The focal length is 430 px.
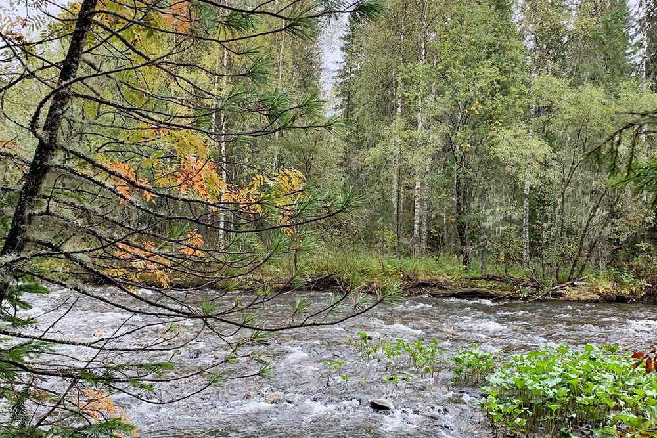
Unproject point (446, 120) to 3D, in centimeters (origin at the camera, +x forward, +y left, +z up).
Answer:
(1631, -451, 376)

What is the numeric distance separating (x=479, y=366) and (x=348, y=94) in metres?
24.1

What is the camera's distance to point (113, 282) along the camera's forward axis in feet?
5.78

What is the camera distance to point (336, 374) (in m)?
5.77

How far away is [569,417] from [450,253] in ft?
51.0

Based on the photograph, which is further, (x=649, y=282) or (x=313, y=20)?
(x=649, y=282)

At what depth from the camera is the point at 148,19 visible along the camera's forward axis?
1.96 metres

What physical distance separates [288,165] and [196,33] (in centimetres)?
1419

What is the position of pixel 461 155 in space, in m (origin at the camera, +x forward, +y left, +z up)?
(15.88, -4.95, 2.37)

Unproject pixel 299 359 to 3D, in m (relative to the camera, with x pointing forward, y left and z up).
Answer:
(6.39, 0.44, -2.11)

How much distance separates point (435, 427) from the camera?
14.1ft

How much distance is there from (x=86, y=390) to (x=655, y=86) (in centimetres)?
2369

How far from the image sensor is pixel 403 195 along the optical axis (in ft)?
69.7

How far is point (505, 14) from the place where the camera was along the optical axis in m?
16.5

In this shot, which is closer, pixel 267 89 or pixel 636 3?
pixel 267 89

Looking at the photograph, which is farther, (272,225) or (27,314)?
(27,314)

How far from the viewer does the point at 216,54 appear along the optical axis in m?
15.2

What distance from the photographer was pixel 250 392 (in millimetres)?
5238

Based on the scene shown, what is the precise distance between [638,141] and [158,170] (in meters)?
13.0

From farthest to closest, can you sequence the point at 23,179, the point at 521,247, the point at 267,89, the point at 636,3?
1. the point at 636,3
2. the point at 521,247
3. the point at 267,89
4. the point at 23,179

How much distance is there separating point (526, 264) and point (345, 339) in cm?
1048

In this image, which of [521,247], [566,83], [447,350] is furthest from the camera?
[521,247]

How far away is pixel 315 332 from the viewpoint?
26.0 ft
